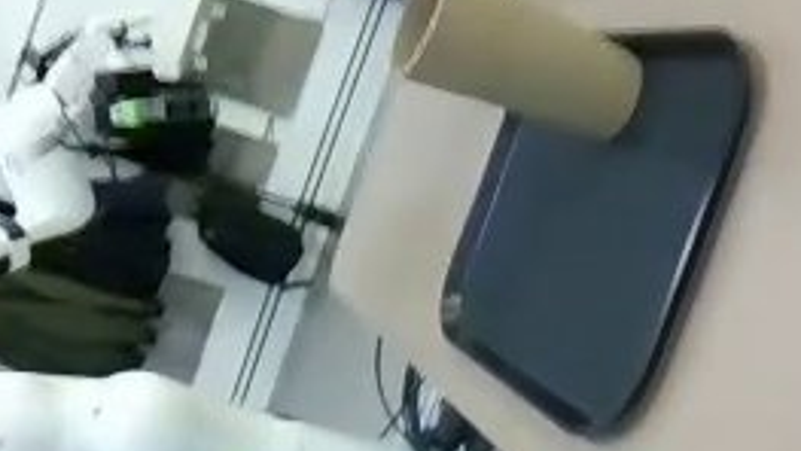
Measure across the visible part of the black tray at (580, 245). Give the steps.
Physical size ≈ 26.4 cm
Opposite edges: (524, 393), (665, 32)
Apparent size = √((665 − 524)² + (393 − 32)²) = 388 px
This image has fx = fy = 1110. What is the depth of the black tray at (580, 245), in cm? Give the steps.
Distance from the camera = focal length × physical size ÷ apparent size = 1110 × 26.4 ÷ 388 = 75.5 cm
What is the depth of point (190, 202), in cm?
444.1
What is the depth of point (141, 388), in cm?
106.0
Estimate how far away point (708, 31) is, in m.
0.64
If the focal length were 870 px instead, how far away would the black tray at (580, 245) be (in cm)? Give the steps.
Distance from the camera = focal length × physical size ÷ apparent size = 870 × 26.4 ÷ 388 = 59.2 cm
